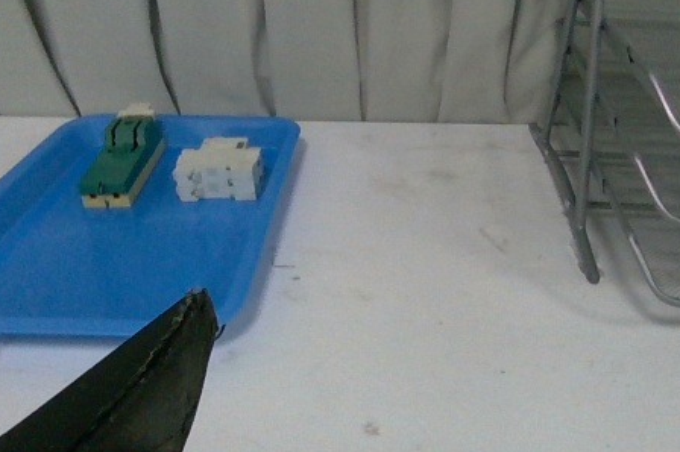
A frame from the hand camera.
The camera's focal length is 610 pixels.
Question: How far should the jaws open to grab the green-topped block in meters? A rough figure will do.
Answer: 0.05

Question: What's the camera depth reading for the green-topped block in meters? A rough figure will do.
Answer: 0.59

